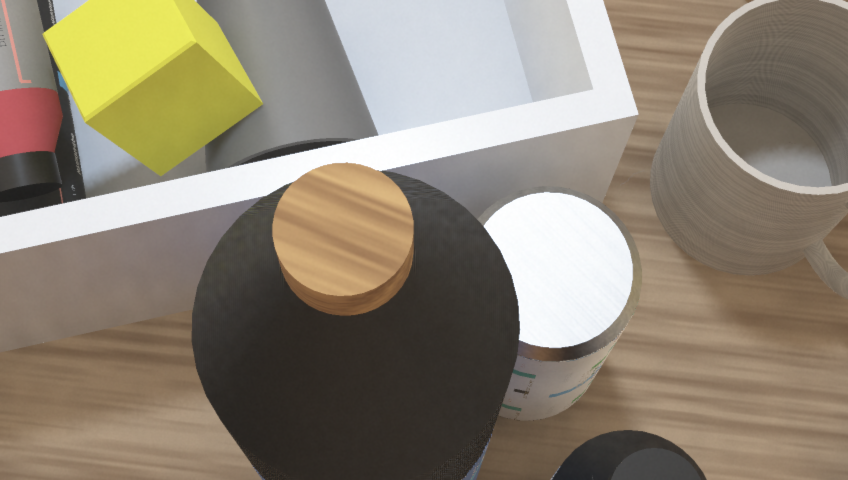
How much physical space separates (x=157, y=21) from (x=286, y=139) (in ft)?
0.231

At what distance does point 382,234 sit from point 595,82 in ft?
0.788

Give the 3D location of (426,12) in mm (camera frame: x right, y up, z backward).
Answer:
(1, 109, -645)

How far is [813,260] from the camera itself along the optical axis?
0.583 meters

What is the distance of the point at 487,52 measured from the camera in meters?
0.639

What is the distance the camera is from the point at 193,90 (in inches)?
20.41

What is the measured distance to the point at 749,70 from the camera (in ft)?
1.956

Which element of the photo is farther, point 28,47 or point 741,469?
point 741,469

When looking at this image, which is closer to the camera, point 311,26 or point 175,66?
point 175,66

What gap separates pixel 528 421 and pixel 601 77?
0.163m

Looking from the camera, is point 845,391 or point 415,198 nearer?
point 415,198

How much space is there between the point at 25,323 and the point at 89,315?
1.04 inches

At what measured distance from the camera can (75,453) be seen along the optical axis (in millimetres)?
580

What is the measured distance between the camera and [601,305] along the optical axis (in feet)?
1.566

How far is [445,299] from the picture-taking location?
12.69 inches

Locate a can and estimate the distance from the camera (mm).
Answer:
(563, 292), 479 mm

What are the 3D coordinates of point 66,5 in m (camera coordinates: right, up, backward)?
(-0.171, 0.112, -0.644)

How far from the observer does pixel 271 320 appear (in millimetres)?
316
